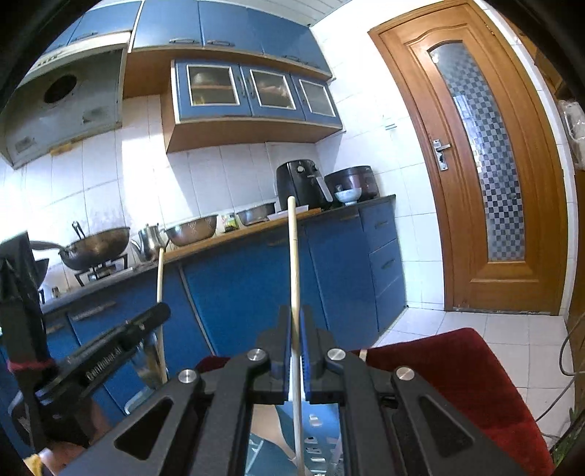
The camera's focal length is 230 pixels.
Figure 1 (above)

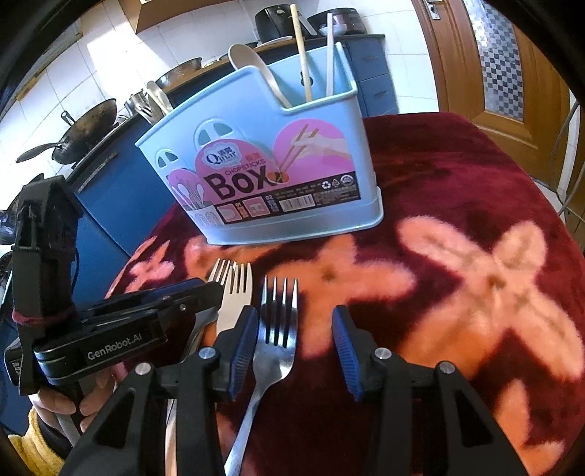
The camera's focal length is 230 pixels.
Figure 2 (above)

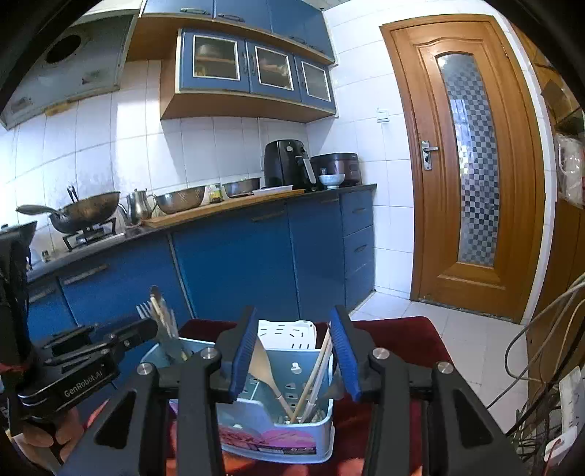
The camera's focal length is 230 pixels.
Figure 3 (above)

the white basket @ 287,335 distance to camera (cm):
30.3
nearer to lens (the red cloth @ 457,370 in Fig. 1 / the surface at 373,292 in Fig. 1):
red cloth @ 457,370 in Fig. 1
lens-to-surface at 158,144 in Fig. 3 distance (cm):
89.8
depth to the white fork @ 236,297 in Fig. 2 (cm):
16.1
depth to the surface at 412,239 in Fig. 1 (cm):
129.7
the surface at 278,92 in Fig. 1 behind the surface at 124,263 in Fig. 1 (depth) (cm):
36.9
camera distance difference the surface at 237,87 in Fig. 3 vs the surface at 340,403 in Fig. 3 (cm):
56.5
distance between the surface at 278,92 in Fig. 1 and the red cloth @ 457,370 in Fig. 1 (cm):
139.4
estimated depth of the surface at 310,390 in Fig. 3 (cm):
18.5
